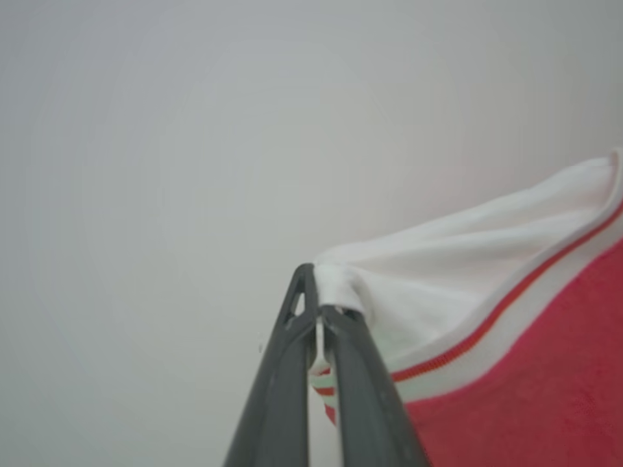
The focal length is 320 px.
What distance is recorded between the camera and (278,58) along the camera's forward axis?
0.23 metres

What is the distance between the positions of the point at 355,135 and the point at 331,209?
0.06 metres

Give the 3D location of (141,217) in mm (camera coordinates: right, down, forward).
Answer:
(-127, -12, 235)

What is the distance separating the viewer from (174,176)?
9.17 inches

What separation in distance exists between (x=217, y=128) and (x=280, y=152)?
0.05 meters

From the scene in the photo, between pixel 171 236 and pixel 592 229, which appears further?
pixel 171 236

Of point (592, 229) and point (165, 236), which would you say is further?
point (165, 236)

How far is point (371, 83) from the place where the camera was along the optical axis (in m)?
0.23

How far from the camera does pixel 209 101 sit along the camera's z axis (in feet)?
0.75

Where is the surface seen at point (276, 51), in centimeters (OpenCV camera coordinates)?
(-2.6, -13.4, 22.6)

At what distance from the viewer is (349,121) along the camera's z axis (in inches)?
8.96

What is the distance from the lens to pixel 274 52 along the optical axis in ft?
0.74

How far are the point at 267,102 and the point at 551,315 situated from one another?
0.23 metres

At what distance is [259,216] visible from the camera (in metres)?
0.23

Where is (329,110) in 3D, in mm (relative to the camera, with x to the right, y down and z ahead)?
(12, -90, 227)

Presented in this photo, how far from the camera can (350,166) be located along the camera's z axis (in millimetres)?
230

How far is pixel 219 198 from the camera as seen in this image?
0.766ft

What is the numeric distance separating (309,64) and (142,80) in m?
0.12

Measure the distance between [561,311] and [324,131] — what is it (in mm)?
188
